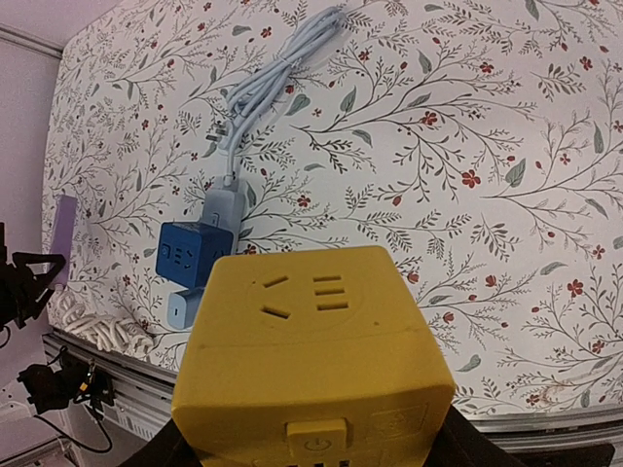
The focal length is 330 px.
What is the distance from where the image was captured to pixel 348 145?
0.349m

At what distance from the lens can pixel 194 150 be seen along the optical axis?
421 mm

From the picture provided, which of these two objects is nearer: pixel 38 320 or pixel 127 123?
pixel 127 123

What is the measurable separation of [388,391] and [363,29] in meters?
0.392

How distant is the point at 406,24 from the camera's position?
1.057ft

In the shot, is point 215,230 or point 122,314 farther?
point 122,314

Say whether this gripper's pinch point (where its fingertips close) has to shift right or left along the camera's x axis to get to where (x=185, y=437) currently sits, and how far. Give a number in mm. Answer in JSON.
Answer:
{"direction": "left", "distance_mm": 30}

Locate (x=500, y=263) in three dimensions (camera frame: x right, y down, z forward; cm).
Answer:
(18.7, 3.2, 29.5)

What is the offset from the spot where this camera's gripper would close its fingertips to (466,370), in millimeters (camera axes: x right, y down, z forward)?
(161, 94, 212)

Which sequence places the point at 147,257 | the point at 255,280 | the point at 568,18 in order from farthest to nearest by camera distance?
the point at 147,257, the point at 568,18, the point at 255,280

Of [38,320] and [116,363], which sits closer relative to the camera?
[116,363]

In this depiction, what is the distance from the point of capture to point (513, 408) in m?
0.284

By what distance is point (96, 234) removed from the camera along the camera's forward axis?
0.503 metres

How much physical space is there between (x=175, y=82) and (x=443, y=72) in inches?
14.71

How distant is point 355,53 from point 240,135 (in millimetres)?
164

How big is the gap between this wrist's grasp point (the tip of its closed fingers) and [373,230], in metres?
0.261

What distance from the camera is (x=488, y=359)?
0.975 ft

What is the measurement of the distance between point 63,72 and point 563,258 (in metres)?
1.000

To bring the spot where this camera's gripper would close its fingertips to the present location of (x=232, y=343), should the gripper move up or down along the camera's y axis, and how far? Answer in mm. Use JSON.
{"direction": "up", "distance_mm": 27}

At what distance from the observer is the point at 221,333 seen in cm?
7.4

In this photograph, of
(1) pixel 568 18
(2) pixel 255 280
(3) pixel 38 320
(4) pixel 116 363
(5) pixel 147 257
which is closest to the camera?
(2) pixel 255 280

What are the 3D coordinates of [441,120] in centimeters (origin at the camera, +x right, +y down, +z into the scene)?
(13.3, -11.5, 31.4)

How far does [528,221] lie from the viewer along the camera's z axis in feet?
0.934

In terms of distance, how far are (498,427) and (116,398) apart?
628 mm

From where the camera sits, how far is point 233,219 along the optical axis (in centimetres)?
37.3

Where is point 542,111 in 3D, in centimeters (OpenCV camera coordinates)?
(24.0, -12.6, 27.5)

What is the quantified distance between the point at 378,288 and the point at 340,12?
350 mm
